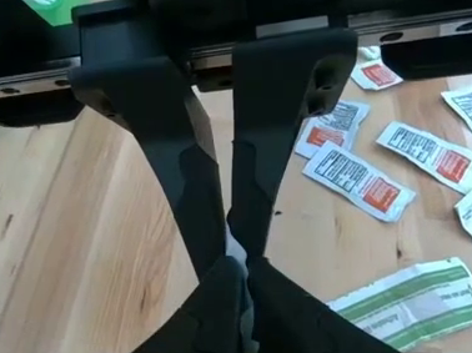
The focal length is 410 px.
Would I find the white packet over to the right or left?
right
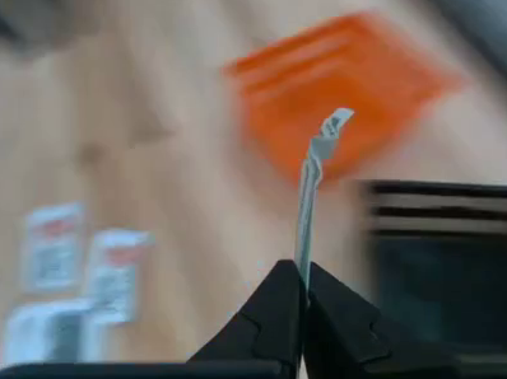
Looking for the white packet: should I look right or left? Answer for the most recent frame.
left
